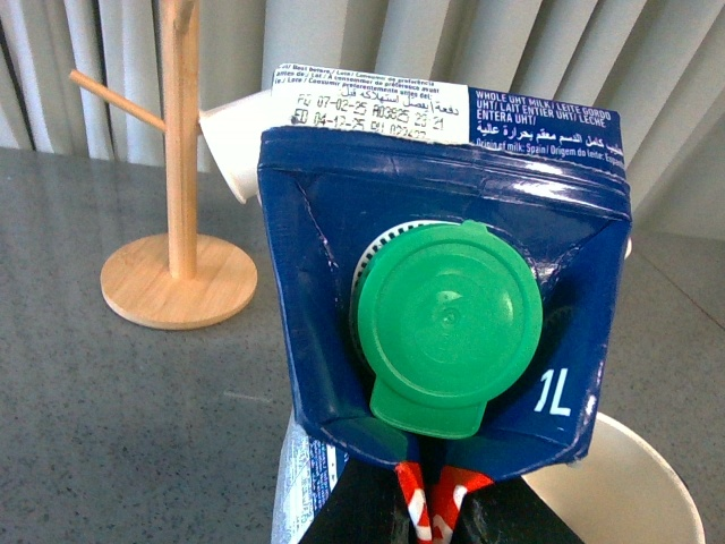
* **nearer to lens (pixel (488, 312) / pixel (113, 188)):** pixel (488, 312)
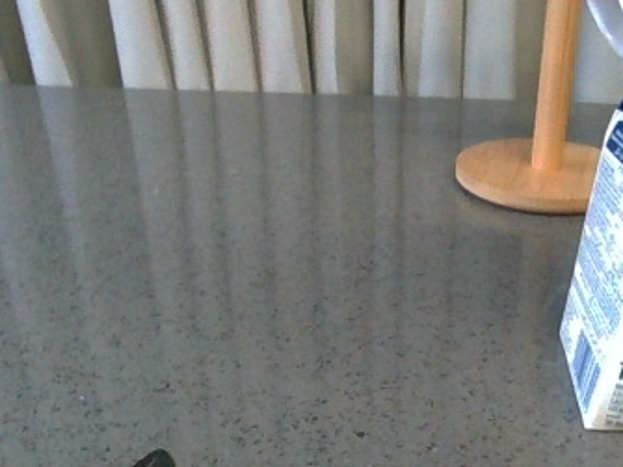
* **nearer to lens (pixel (473, 49) / pixel (361, 335)):** pixel (361, 335)
